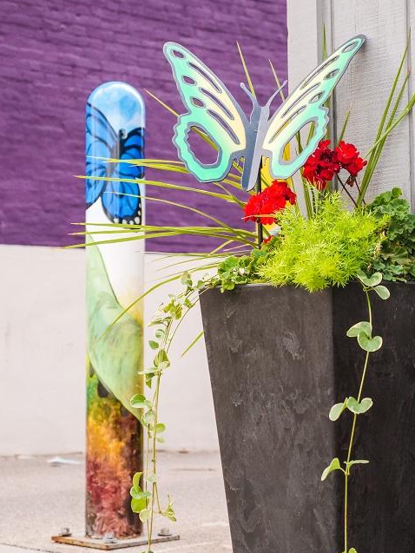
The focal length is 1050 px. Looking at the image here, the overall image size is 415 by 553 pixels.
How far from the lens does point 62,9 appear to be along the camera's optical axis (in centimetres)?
898

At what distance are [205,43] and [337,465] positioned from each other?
807 centimetres

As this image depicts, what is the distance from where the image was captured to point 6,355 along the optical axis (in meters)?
8.33

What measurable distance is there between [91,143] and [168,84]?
5363 mm

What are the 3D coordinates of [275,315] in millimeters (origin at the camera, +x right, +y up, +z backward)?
(157, -90, -2435)

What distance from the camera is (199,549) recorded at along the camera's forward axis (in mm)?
4250

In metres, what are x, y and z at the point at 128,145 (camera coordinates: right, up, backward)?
(-0.33, 0.55, -4.42)

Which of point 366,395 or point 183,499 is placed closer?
point 366,395

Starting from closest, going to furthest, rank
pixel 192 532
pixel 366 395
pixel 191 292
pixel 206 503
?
pixel 366 395, pixel 191 292, pixel 192 532, pixel 206 503

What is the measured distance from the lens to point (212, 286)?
8.60 ft

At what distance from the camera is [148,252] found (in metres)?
9.24

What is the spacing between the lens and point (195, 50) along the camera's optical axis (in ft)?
32.0

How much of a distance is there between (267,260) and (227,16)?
25.7 ft

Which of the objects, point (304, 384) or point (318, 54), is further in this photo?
point (318, 54)

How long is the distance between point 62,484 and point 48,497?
2.22ft

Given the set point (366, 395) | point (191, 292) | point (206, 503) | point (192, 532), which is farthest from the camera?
point (206, 503)

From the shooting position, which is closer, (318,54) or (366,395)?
(366,395)

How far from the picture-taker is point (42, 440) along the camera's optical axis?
8.50m

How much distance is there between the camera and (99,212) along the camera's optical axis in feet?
14.5

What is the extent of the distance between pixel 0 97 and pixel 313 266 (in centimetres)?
669

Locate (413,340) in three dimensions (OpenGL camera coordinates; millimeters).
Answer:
(476, -148, -2433)

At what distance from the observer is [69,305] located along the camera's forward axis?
8677 millimetres

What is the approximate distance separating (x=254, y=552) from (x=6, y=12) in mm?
6994
